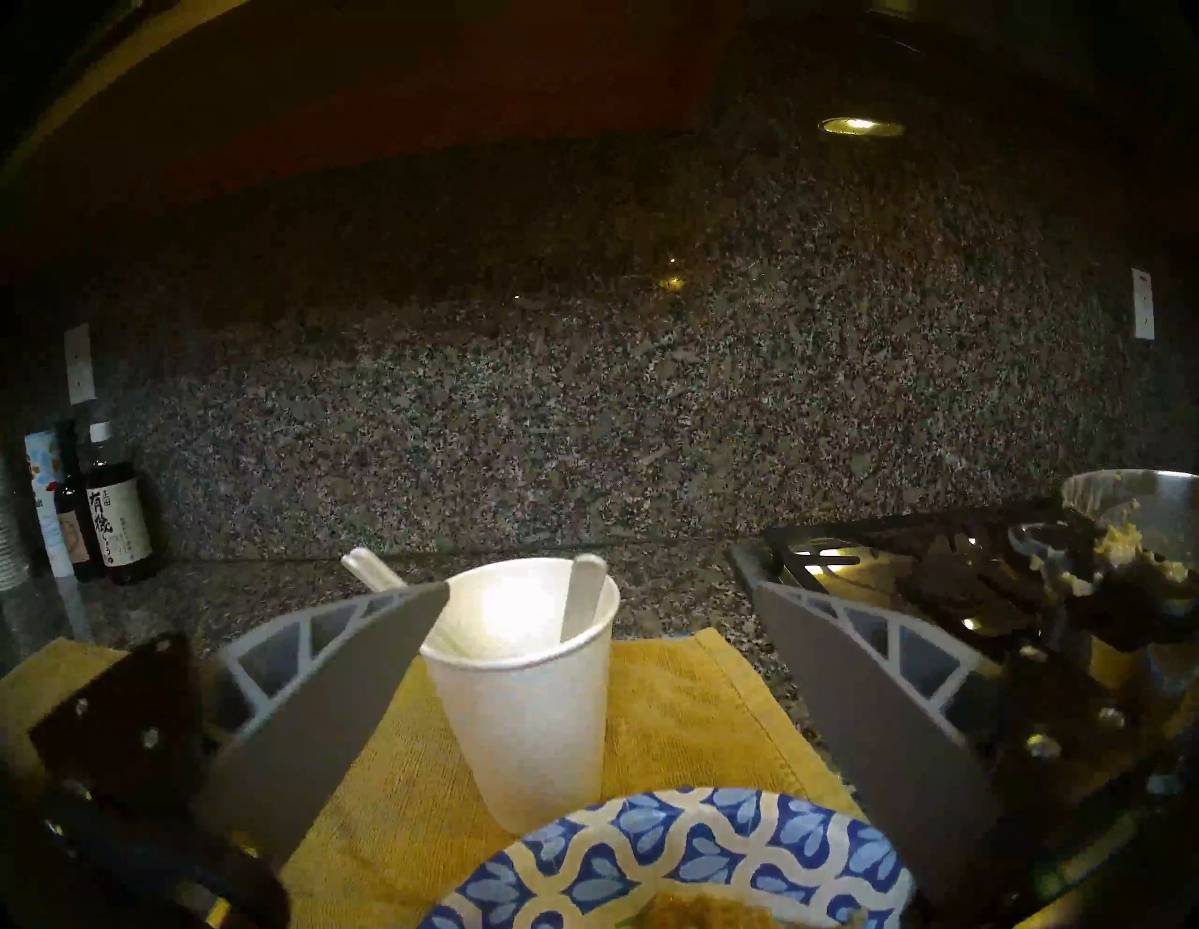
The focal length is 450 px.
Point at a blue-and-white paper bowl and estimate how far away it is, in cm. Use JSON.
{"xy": [706, 836], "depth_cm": 14.8}
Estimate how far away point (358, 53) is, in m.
0.268
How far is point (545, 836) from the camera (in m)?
0.144
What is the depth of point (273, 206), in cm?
45.2
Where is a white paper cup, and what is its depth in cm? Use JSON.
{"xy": [525, 700], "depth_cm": 16.0}
